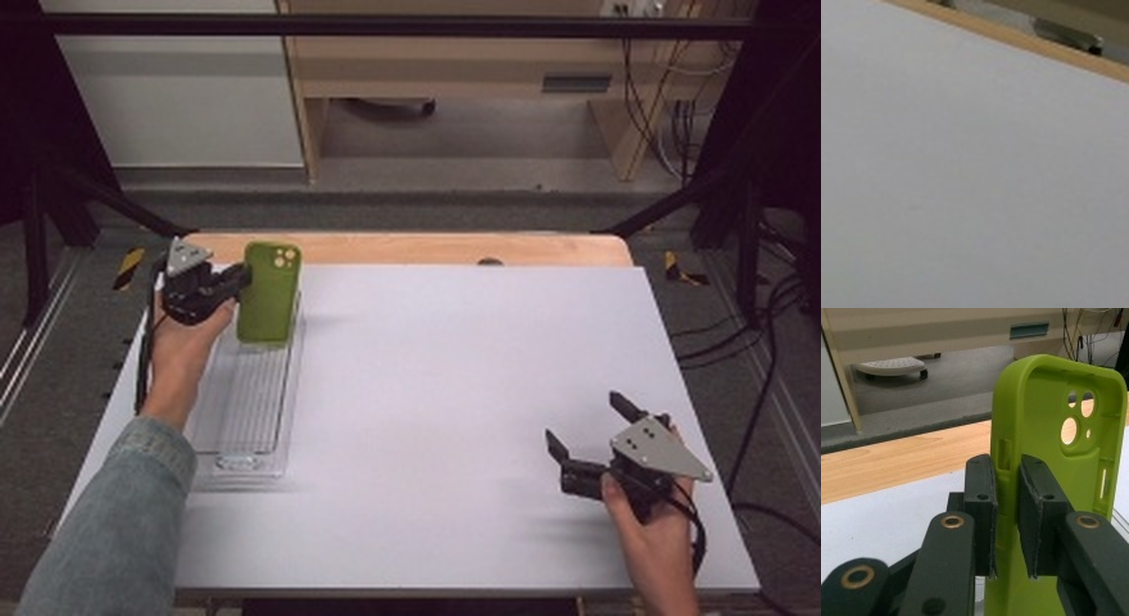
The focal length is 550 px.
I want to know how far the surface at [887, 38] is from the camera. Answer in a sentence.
The estimated depth of the surface at [887, 38] from the camera is 38.0 centimetres.

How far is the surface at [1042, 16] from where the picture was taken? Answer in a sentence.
The z-distance from the camera to the surface at [1042, 16] is 148.2 centimetres.

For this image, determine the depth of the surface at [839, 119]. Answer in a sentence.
The distance from the camera to the surface at [839, 119] is 28.1 centimetres.

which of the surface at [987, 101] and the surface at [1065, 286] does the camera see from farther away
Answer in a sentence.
When the surface at [987, 101] and the surface at [1065, 286] are compared by camera distance, the farther is the surface at [987, 101].

